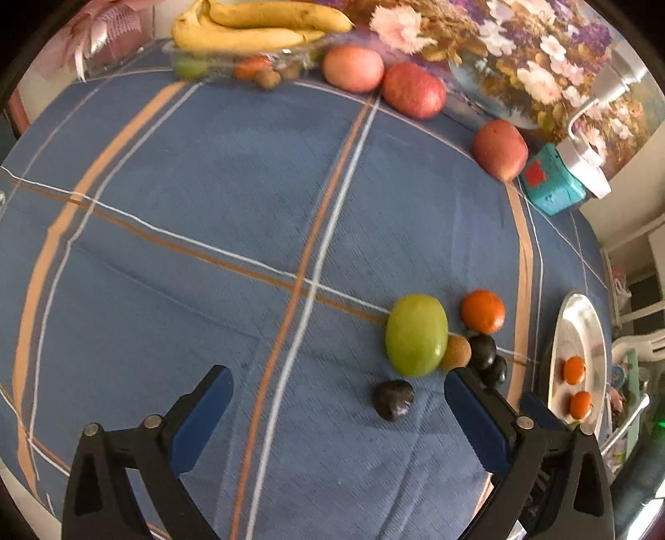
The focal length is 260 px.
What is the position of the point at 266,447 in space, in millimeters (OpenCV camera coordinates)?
(-41, 92, 127)

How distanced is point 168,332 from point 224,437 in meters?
0.071

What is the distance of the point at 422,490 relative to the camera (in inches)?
5.50

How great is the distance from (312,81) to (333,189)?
17.4 cm

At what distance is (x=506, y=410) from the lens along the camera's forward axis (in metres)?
0.068

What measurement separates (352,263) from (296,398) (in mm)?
95

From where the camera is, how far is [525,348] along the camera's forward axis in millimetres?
197

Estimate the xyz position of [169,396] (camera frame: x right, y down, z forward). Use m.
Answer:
(-0.099, 0.062, 0.119)

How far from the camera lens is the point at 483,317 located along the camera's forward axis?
0.163m

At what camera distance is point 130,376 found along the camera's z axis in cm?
11.4

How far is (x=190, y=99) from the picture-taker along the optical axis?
0.581ft

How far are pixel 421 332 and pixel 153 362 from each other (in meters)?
0.160

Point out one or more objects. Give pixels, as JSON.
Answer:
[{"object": "metal plate", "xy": [582, 327]}]

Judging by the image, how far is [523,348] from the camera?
0.197 m

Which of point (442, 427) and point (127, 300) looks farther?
point (442, 427)

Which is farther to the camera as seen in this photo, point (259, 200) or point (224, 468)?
point (259, 200)

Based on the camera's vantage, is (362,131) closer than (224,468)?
No

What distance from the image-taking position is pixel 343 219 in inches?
7.06
